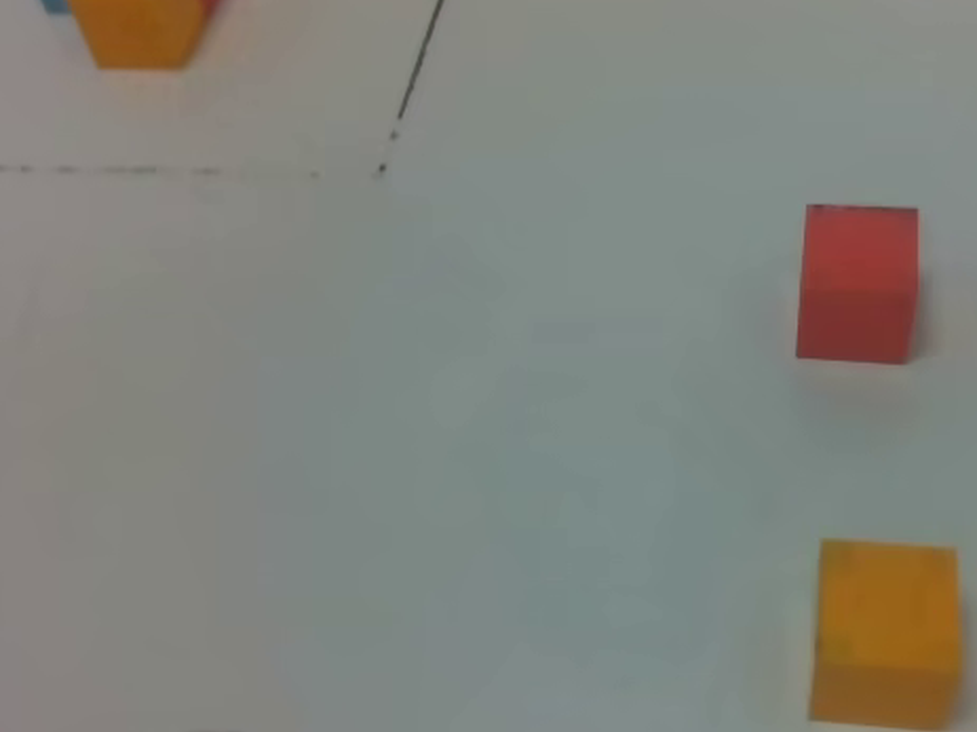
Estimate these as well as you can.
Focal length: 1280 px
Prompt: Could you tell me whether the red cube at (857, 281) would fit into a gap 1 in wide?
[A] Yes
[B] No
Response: [B]

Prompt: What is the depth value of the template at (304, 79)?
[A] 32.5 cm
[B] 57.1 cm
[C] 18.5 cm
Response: [B]

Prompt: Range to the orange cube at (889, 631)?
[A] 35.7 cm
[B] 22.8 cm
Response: [A]

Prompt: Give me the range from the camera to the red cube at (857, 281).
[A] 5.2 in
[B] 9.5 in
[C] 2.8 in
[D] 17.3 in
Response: [D]

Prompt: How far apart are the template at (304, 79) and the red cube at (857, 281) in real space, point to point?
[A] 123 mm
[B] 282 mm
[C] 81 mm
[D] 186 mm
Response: [B]

